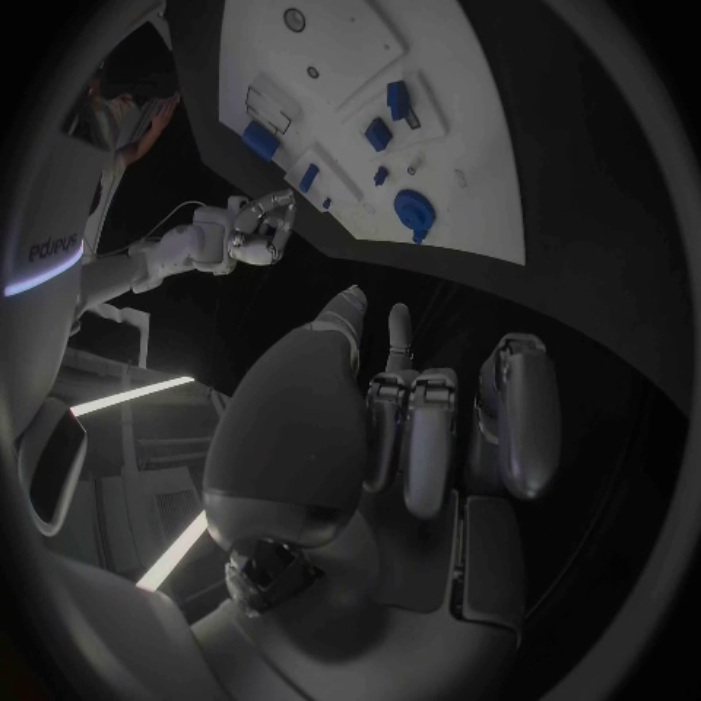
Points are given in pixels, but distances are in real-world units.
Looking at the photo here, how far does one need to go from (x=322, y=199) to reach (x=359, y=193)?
0.099 metres

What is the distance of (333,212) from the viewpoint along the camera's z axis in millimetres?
384

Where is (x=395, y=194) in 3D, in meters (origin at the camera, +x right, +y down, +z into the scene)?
(0.058, -0.176, 0.242)

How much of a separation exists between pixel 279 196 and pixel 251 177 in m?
0.299

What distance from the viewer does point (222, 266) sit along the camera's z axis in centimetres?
30.3

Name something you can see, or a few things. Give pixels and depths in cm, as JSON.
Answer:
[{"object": "board", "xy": [438, 161], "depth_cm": 15.4}]

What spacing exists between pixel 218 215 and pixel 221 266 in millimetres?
76

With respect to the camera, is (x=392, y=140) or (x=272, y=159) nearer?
(x=392, y=140)

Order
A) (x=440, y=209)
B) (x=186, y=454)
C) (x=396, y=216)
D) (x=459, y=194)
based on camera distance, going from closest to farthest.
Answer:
(x=459, y=194), (x=440, y=209), (x=396, y=216), (x=186, y=454)

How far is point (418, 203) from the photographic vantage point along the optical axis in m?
0.217

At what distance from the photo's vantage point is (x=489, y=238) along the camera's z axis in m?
0.197

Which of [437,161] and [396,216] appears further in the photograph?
[396,216]

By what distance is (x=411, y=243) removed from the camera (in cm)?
33.2

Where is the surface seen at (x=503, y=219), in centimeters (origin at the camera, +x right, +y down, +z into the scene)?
(16.3, -11.5, 16.0)

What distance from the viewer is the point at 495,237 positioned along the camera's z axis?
18.8 centimetres

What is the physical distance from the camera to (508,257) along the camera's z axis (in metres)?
0.197

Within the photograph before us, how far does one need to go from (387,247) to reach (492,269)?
9.06 inches

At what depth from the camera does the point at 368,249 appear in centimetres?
48.3
